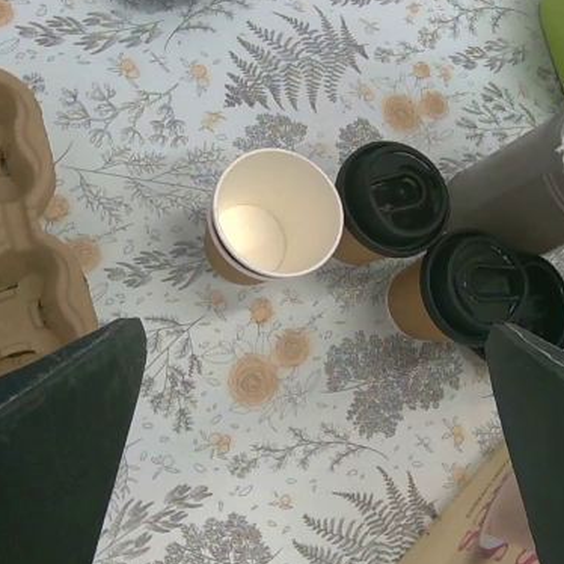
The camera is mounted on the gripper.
**If you had to point to where the cup isn't, would you point right or left of centre?**
Left.

**Would the cup get closer to the centre if the camera's view shifted right?**
Yes.

